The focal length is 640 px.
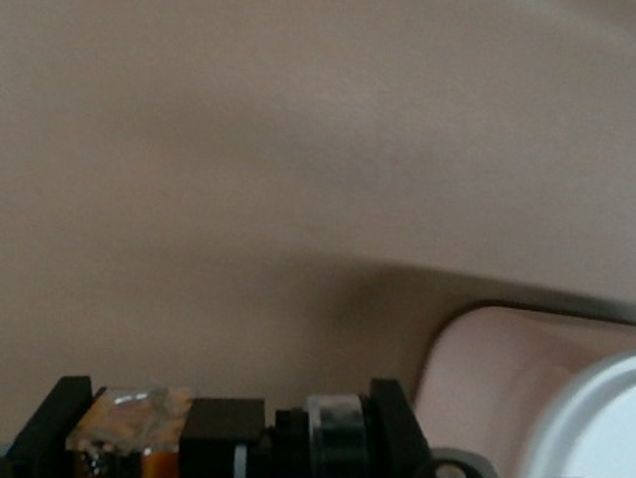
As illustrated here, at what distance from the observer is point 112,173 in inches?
14.03

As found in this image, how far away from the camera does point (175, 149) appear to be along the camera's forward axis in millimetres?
366

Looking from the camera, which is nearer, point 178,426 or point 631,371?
point 178,426

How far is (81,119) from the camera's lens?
34.2 cm

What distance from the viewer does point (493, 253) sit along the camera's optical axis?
0.472 m

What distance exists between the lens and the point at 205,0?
35.0 centimetres

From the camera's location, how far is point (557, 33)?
44.5cm

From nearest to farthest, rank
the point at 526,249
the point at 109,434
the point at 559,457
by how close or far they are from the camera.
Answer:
the point at 109,434 < the point at 559,457 < the point at 526,249

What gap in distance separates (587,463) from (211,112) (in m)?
0.268

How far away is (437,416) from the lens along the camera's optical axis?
433 millimetres

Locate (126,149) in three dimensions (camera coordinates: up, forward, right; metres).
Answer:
(0.051, 0.356, -0.110)

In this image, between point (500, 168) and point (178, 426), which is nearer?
point (178, 426)

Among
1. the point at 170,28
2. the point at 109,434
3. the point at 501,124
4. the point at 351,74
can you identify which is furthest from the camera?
the point at 501,124

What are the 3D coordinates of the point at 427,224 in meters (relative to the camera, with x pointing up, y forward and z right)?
(0.010, 0.445, 0.074)

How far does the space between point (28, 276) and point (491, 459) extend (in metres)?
0.277

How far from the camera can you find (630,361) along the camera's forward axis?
1.099 feet

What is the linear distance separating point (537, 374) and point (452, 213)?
0.130m

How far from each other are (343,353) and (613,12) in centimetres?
30.8

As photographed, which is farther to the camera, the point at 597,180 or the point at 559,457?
the point at 597,180

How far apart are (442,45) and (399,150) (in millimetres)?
74

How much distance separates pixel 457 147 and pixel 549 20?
10.9 cm

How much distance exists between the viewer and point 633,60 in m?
0.475

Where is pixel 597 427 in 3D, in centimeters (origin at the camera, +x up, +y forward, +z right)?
(-8.9, 32.3, 13.3)
